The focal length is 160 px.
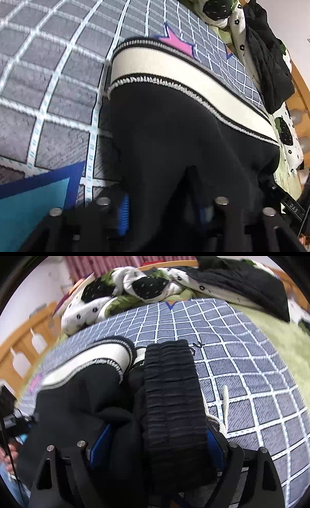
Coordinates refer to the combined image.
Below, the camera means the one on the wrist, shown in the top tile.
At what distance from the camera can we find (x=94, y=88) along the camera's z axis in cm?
12.8

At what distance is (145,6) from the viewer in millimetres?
253

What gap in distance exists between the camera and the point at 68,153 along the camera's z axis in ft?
0.316

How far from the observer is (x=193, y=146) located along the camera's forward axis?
11.8 cm

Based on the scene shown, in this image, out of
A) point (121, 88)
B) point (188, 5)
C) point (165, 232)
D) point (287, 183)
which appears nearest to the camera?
point (165, 232)

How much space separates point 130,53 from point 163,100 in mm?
44

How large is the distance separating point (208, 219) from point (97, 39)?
18.2cm

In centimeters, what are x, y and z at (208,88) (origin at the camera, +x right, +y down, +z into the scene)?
(4.6, -3.4, 13.7)

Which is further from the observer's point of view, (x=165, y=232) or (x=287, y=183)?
(x=287, y=183)

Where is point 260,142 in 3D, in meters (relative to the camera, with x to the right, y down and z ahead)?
(0.130, 0.021, 0.172)

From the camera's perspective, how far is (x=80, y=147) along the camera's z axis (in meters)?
0.104

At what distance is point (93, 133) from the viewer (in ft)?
0.375

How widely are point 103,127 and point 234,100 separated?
0.436ft

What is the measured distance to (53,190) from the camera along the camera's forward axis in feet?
0.266

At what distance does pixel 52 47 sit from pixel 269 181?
1.116 feet

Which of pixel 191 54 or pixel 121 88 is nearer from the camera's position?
pixel 121 88

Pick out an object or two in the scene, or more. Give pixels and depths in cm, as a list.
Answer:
- grey checked bedspread (32, 55): 9.7 cm
- black pants (177, 135): 11.4 cm

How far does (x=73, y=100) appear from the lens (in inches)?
4.42
